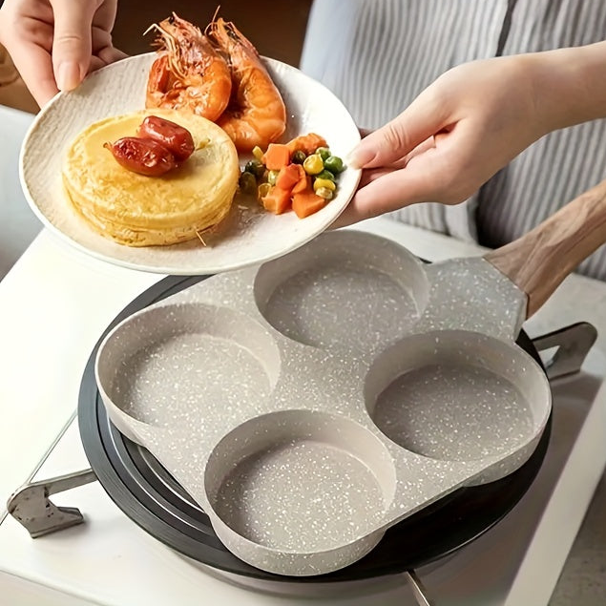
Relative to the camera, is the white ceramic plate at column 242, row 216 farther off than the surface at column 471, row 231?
no
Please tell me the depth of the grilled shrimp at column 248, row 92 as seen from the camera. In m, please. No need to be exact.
0.98 meters
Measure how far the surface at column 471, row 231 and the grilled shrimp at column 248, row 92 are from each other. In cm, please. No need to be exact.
24 centimeters
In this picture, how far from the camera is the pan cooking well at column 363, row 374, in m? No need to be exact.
0.88 meters
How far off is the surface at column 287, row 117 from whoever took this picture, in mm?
978 millimeters
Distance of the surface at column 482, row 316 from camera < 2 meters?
yes
